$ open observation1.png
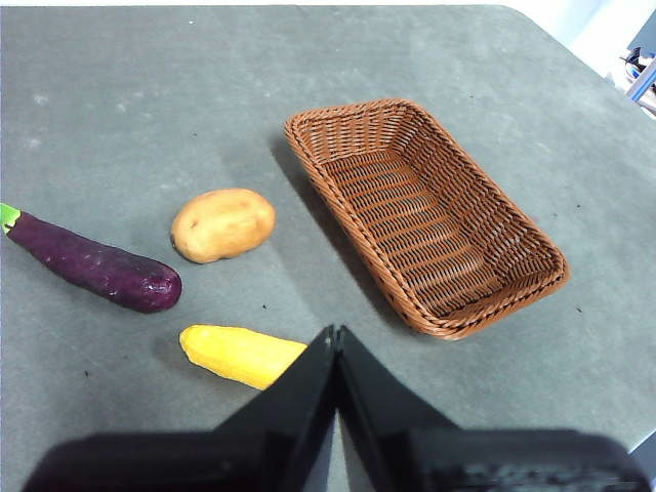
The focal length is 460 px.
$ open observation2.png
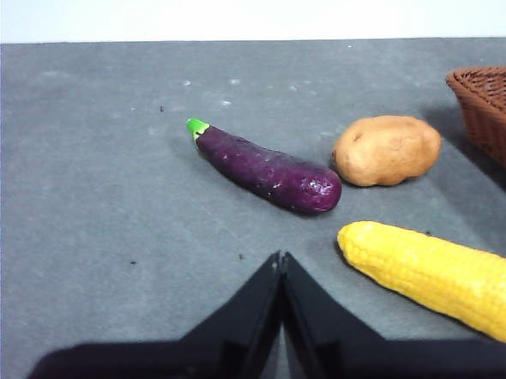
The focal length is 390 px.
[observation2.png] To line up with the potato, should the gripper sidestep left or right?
right

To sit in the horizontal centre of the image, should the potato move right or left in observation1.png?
right

